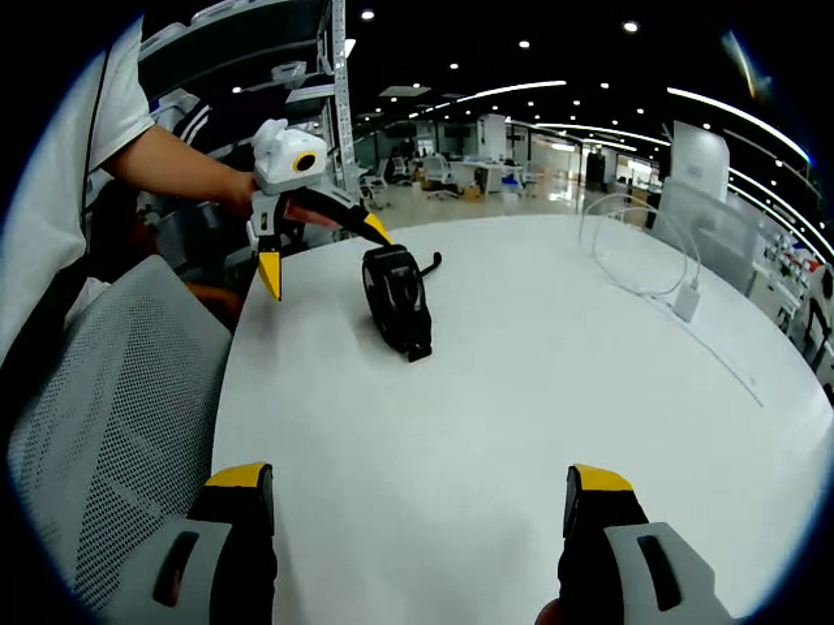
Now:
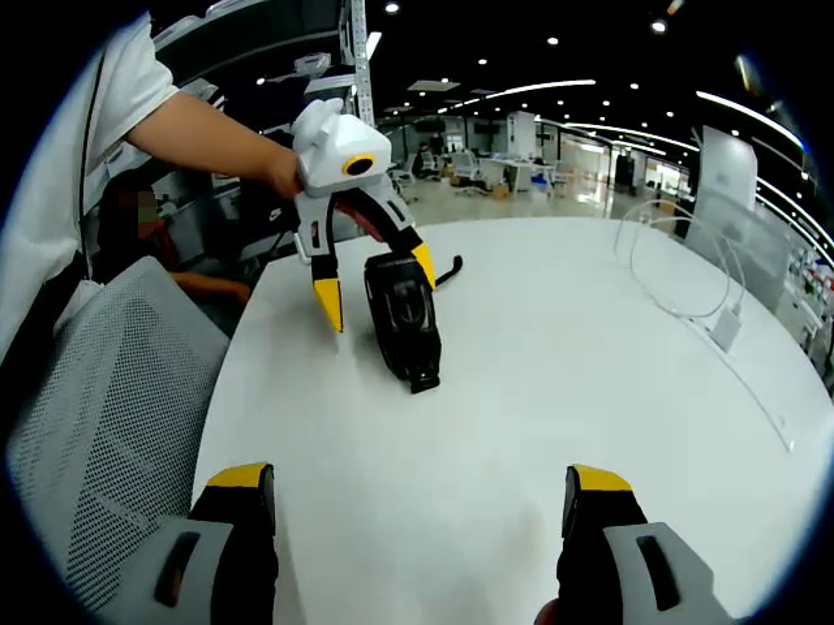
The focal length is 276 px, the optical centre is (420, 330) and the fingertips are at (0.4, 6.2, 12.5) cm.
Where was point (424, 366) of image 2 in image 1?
[418, 338]
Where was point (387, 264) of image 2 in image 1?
[384, 255]
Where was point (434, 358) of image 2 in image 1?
[426, 332]
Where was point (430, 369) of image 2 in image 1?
[423, 341]
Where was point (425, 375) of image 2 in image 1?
[419, 345]
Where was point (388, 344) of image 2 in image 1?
[387, 321]
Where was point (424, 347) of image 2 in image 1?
[417, 323]
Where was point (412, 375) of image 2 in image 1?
[409, 346]
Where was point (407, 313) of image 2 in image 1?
[404, 292]
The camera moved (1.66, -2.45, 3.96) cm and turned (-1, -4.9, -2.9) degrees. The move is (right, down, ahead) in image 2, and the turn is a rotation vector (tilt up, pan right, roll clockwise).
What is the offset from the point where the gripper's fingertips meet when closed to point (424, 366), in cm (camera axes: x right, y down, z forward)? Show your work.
Same point in image 1: (418, 338)
Lens distortion: small
Without the rotation = (418, 338) rotated by (1, 4.9, 2.9) degrees = (441, 334)
Disparity in y = 334 − 366 = -32 px
Pixels from centre = 334 − 330 = 4 px
Depth = (focal length × move down − pixels from centre × move ahead) ÷ disparity = (276 × (-2.45) − 4 × 3.96) ÷ (-32) = (-676.2 − 15.84) ÷ (-32) = -692.04 ÷ (-32) = 21.6 cm
Right of the camera = (x − centre x) × depth ÷ focal length = (424 − 420) × 21.6 ÷ 276 = 0.3 cm
Down from the camera = (y − centre y) × depth ÷ focal length = (366 − 330) × 21.6 ÷ 276 = 2.8 cm
Offset = (right, down, depth) − fingertips = (0.3, 2.8, 21.6) − (0.4, 6.2, 12.5) = (-0.1, -3.4, 9.1) cm
Between the fingers? no
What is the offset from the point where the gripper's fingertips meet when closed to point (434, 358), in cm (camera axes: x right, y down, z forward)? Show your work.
Same point in image 1: (426, 332)
Lens distortion: small
Without the rotation = (426, 332) rotated by (1, 4.9, 2.9) degrees = (450, 328)
Disparity in y = 328 − 358 = -30 px
Pixels from centre = 328 − 330 = -2 px
Depth = (focal length × move down − pixels from centre × move ahead) ÷ disparity = (276 × (-2.45) − (-2) × 3.96) ÷ (-30) = (-676.2 − (-7.92)) ÷ (-30) = -668.28 ÷ (-30) = 22.3 cm
Right of the camera = (x − centre x) × depth ÷ focal length = (434 − 420) × 22.3 ÷ 276 = 1.1 cm
Down from the camera = (y − centre y) × depth ÷ focal length = (358 − 330) × 22.3 ÷ 276 = 2.3 cm
Offset = (right, down, depth) − fingertips = (1.1, 2.3, 22.3) − (0.4, 6.2, 12.5) = (0.7, -3.9, 9.8) cm
Between the fingers? no
